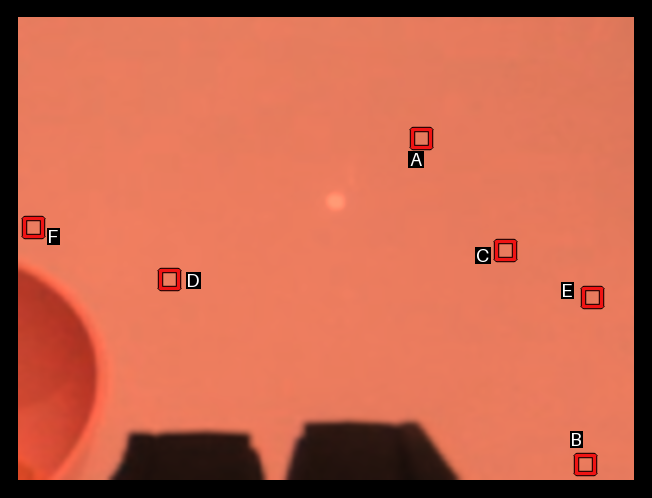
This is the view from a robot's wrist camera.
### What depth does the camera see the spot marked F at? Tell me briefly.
It's 19.3 inches away.

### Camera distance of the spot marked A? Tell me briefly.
Roughly 22.9 inches from the viewpoint.

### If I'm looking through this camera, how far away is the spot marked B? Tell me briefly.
Around 16.7 inches.

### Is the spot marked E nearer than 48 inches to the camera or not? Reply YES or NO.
YES.

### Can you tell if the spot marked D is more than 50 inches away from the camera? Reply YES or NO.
NO.

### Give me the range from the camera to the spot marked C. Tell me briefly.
Roughly 20.3 inches.

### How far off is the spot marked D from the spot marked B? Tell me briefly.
Just about 6.9 inches.

